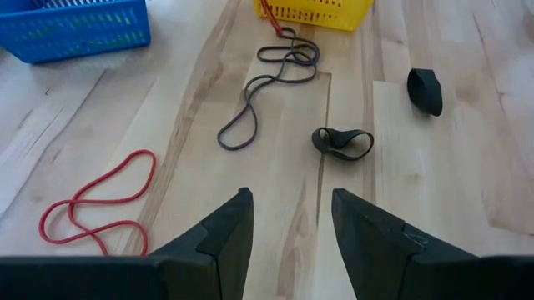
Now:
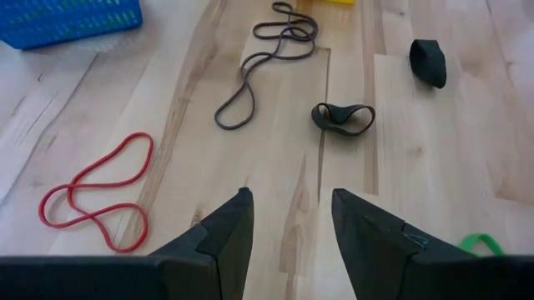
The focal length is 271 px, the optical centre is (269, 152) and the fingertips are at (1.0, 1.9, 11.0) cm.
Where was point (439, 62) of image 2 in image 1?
[435, 92]
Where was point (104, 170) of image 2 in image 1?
[107, 186]
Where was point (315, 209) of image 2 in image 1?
[314, 232]
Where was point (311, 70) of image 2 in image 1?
[312, 94]
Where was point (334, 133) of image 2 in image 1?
[334, 157]
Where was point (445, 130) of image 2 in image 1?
[442, 157]
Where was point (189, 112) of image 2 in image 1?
[193, 131]
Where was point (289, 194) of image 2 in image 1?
[289, 216]
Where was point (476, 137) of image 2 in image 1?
[471, 165]
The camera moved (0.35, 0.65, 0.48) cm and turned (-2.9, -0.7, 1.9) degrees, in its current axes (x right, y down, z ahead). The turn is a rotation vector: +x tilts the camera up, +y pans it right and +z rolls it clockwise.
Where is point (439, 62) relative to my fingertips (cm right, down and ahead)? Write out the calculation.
Same point in image 1: (435, 92)
Lens distortion: small
Without the rotation = (435, 92) rotated by (2.9, 0.7, -1.9) degrees = (439, 71)
Disparity in y = 71 - 62 = 9 px, too small to triangulate
Depth by eye ≈ 24.1 cm
Right of the camera ≈ 15.3 cm
Down from the camera ≈ -8.1 cm
From the fingertips = (right, down, depth) - fingertips = (15.3, -8.1, 24.1) - (1.0, 1.9, 11.0) = (14.3, -10.0, 13.1) cm
If I closed now, would that point be between the fingertips? no
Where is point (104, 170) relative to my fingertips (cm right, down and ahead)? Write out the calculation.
Same point in image 1: (107, 186)
Lens distortion: small
Without the rotation = (107, 186) rotated by (2.9, 0.7, -1.9) degrees = (113, 177)
Disparity in x = 113 - 104 = 9 px, too small to triangulate
Depth by eye ≈ 20.6 cm
Right of the camera = (x - centre x) * depth / focal length = (104 - 269) * 20.6 / 271 = -12.5 cm
Down from the camera = (y - centre y) * depth / focal length = (170 - 152) * 20.6 / 271 = 1.4 cm
From the fingertips = (right, down, depth) - fingertips = (-12.5, 1.4, 20.6) - (1.0, 1.9, 11.0) = (-13.5, -0.5, 9.6) cm
If I closed now, would that point be between the fingertips? no
